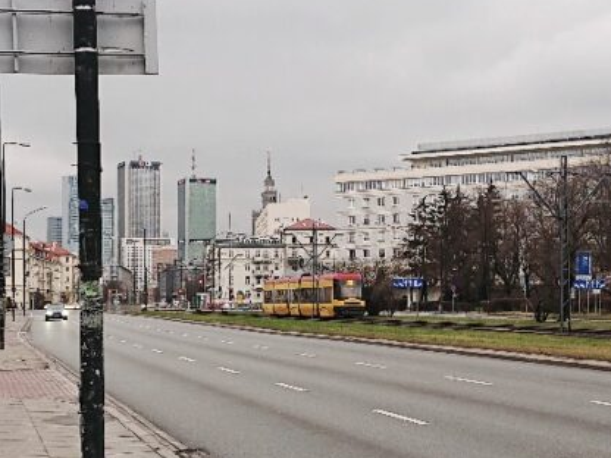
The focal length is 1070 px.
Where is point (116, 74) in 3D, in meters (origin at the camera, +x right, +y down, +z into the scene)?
(-1.54, -1.26, 8.71)

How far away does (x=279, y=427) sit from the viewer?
48.8 ft

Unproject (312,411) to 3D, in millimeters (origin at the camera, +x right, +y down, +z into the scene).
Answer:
(103, 2870, 16717)

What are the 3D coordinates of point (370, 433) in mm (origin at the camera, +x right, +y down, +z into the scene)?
(850, 2667, 13864)

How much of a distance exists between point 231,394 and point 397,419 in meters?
5.51

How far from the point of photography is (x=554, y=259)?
243 feet

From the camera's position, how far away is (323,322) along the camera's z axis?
61481 millimetres

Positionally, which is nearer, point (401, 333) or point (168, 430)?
point (168, 430)

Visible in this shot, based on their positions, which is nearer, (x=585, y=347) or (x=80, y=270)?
(x=80, y=270)

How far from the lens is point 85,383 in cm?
815

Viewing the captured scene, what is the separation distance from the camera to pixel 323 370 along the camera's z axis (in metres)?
25.6

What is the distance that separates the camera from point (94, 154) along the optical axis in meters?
8.26

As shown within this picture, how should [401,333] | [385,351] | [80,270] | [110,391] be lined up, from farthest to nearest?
[401,333], [385,351], [110,391], [80,270]

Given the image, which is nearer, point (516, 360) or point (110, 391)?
point (110, 391)

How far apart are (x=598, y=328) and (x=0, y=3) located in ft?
137

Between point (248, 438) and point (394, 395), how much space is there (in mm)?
5595

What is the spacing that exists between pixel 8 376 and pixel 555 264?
54487mm

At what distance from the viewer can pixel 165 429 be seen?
15177 millimetres

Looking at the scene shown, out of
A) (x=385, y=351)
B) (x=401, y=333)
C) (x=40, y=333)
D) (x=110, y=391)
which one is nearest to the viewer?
(x=110, y=391)

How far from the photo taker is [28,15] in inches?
340

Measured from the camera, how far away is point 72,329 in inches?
2602

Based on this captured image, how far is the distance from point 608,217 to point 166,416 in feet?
206

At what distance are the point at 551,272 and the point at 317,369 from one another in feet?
173
